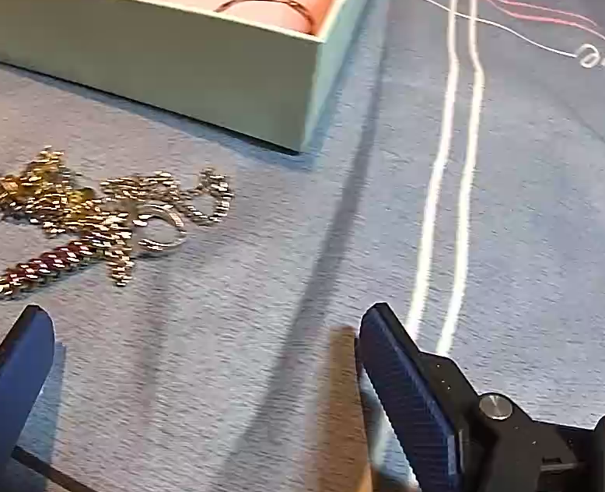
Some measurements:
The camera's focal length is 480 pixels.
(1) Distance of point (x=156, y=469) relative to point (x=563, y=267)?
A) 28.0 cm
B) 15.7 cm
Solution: B
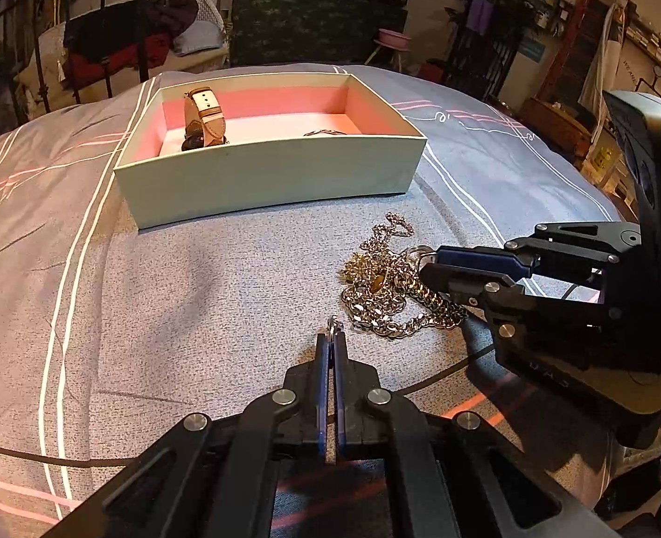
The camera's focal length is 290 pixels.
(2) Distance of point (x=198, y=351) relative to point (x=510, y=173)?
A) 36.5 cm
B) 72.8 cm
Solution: A
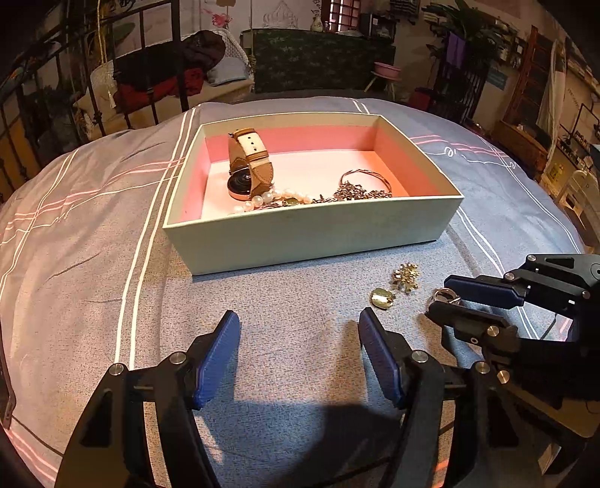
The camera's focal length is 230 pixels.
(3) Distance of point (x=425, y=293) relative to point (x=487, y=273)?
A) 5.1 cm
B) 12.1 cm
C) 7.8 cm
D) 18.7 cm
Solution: C
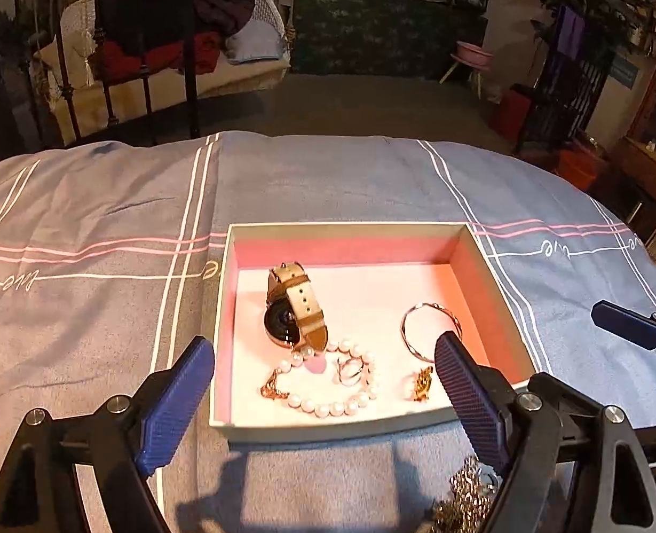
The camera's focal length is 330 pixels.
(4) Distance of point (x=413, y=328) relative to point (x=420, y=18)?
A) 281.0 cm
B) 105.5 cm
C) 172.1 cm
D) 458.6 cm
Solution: A
